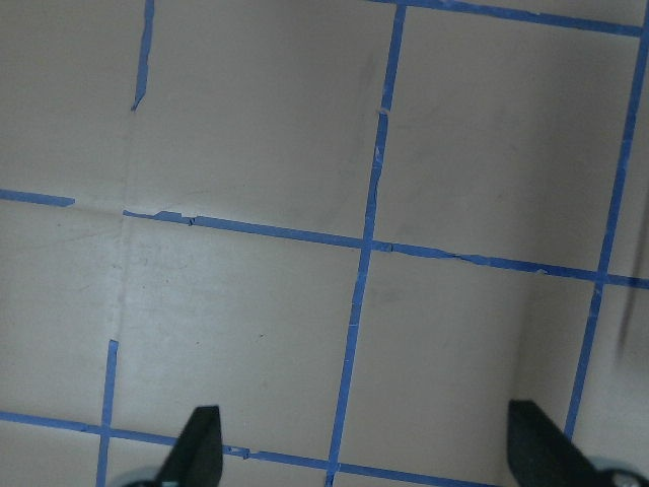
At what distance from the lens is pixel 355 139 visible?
0.467 meters

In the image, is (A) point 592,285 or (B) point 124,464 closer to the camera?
(A) point 592,285

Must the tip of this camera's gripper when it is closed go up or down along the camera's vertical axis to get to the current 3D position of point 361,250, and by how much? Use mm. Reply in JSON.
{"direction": "up", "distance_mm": 51}

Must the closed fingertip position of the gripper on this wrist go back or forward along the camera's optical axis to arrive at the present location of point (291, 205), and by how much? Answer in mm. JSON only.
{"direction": "forward", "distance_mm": 315}

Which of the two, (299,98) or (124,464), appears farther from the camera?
(124,464)

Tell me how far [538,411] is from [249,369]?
0.395 meters

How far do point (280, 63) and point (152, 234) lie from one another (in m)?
0.215

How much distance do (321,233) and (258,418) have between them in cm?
20.7

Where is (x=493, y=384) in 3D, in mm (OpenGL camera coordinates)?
(172, -145, -486)

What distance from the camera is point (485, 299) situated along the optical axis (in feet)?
1.570

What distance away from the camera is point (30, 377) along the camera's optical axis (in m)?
0.503

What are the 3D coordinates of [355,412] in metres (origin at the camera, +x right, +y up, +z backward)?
(0.030, -0.177, -0.494)

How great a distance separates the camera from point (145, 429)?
50.4 cm

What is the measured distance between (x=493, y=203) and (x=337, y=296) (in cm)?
18.2

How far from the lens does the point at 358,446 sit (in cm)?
49.8

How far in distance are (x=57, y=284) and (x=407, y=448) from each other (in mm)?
405

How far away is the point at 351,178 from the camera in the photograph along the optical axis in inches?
18.54

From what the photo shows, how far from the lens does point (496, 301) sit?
18.82 inches

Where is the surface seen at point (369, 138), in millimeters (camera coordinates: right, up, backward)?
(43, 104, -467)

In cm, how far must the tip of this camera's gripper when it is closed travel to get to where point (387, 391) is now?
34.8

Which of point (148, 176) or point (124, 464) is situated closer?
point (148, 176)

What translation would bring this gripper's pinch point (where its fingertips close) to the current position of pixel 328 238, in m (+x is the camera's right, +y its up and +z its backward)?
(-0.010, 0.062, -0.318)

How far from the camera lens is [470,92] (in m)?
0.459

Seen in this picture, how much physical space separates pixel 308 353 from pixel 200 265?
0.474 feet

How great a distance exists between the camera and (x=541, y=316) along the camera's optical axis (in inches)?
18.82
